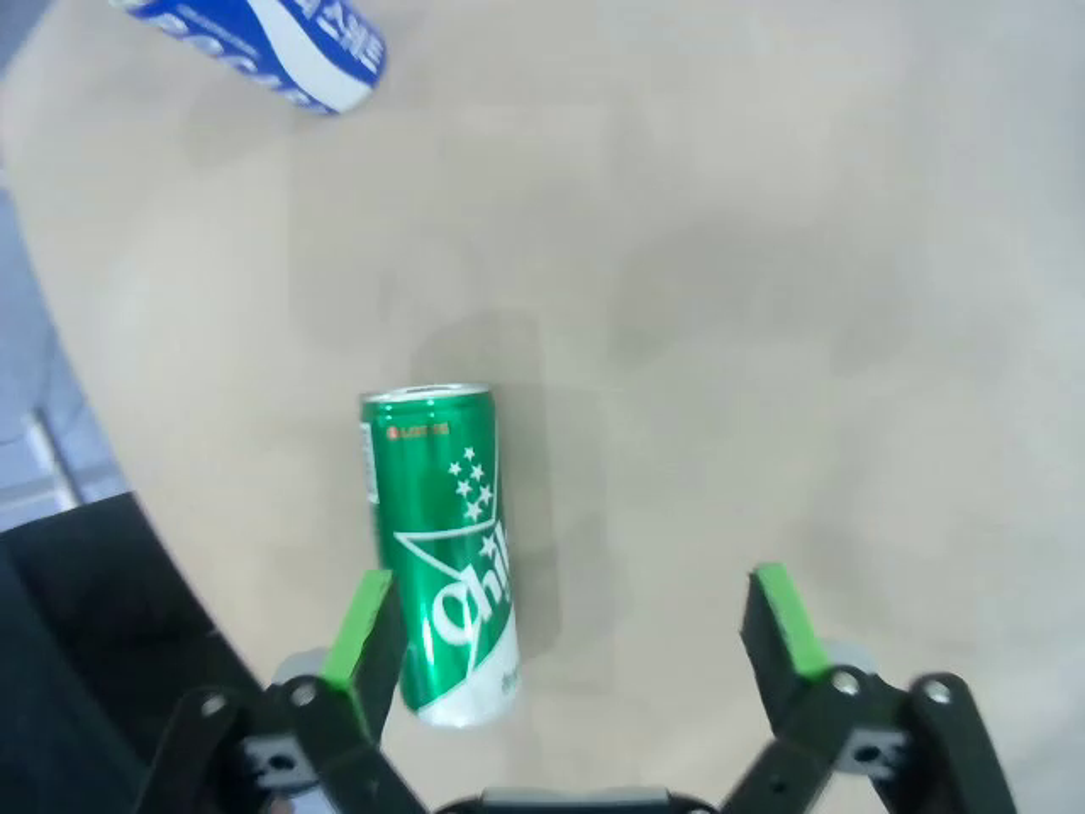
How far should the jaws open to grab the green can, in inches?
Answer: 1.9 inches
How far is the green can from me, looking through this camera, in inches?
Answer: 8.4 inches
